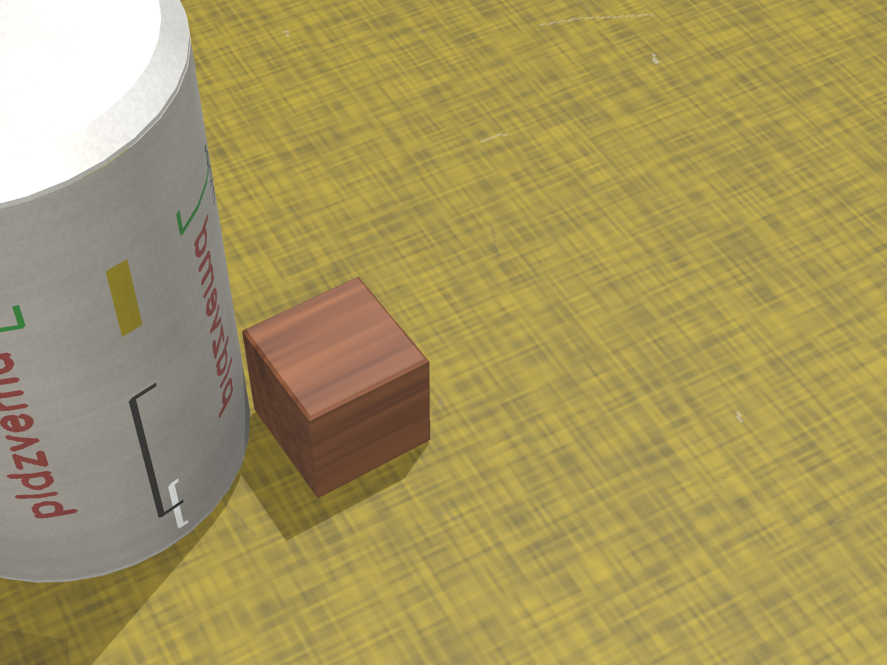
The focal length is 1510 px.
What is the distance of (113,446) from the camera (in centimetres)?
27.2

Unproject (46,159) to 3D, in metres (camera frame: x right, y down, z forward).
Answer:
(-0.059, -0.026, 0.224)

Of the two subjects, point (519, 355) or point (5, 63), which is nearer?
point (5, 63)

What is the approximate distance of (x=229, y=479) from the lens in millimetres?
310

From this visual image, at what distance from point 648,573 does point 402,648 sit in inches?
2.05

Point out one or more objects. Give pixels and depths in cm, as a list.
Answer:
- cube (338, 385): 29.9 cm

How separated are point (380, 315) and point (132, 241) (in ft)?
0.258

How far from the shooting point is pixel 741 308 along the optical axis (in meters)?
0.350

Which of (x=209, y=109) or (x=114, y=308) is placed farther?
(x=209, y=109)

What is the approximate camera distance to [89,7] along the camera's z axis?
24.5cm

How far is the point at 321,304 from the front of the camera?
31.3 cm

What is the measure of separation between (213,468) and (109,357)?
5.2 centimetres

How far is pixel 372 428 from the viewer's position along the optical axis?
1.012ft

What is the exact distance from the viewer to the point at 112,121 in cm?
22.9

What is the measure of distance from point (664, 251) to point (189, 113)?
14.9 cm

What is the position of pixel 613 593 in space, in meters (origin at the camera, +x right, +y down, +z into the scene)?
(0.034, 0.052, 0.300)

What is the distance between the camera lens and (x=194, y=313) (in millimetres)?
269

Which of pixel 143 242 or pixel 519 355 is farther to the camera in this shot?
pixel 519 355
